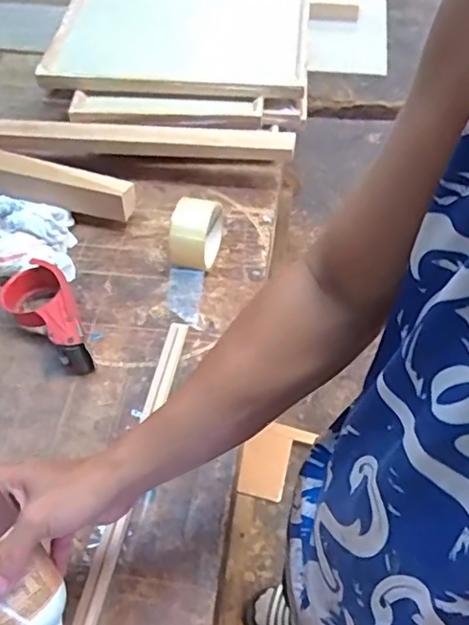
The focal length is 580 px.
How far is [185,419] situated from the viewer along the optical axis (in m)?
0.436

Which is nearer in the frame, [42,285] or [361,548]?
[361,548]

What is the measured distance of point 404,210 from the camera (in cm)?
39.3

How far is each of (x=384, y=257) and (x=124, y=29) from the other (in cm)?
91.1

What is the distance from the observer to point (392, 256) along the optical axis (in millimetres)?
412

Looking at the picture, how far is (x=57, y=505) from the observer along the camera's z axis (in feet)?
1.378

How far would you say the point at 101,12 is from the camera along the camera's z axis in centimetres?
108.5

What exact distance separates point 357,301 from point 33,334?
0.472m

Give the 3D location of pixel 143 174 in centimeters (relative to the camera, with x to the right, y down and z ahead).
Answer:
(-14.6, -22.0, 94.0)

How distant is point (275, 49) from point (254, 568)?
1207mm

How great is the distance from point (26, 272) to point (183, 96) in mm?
384

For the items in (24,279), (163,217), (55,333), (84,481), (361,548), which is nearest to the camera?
(361,548)

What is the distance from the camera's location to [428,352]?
30.1 centimetres

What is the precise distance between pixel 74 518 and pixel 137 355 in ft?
0.992

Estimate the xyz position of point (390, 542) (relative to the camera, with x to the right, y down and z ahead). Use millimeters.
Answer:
(91, 134, 327)

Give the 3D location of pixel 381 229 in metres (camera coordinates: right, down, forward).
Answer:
(0.102, -0.057, 0.401)

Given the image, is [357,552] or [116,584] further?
[116,584]

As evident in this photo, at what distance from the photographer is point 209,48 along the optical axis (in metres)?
1.245

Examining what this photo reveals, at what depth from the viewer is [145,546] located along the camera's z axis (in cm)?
56.4

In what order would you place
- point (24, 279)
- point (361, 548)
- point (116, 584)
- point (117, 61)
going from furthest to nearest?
point (117, 61)
point (24, 279)
point (116, 584)
point (361, 548)

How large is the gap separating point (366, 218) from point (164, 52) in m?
0.959

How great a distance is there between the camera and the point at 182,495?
0.592 meters

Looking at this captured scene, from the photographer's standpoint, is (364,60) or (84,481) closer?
(84,481)
